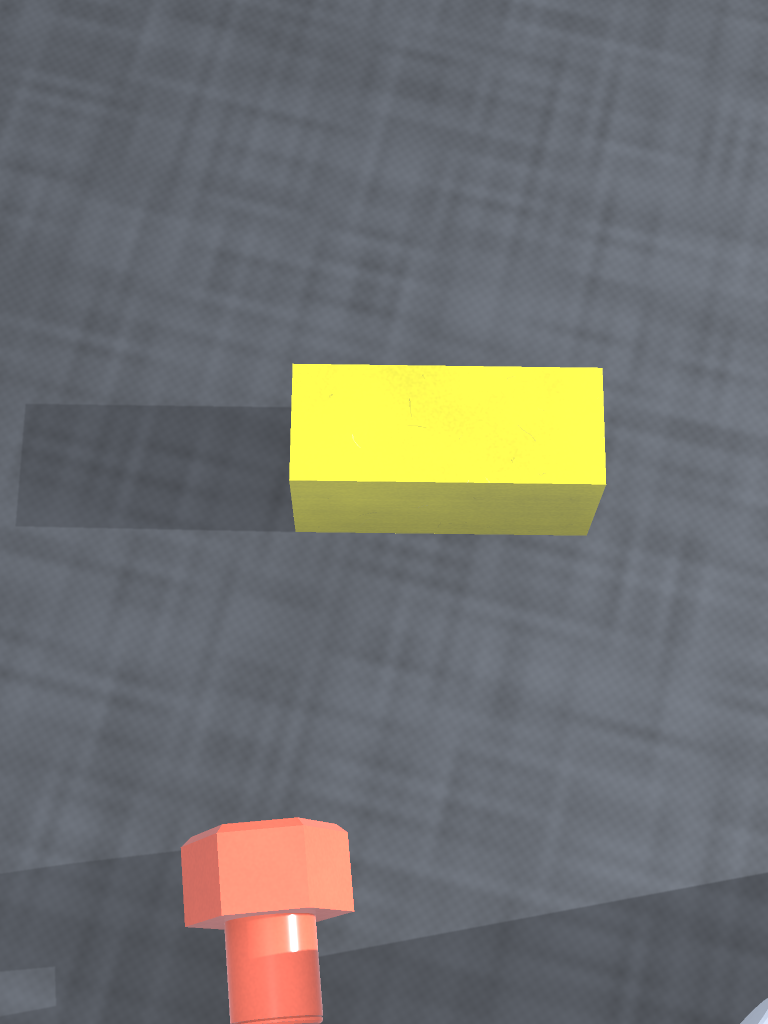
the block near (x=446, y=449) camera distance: 38.5 cm
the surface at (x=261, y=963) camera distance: 36.0 cm
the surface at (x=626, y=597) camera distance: 41.2 cm
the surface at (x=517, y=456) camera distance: 38.4 cm
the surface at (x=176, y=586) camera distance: 41.2 cm
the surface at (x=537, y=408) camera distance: 38.8 cm
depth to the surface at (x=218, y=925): 37.5 cm
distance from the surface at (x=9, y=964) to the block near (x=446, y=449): 14.8 cm
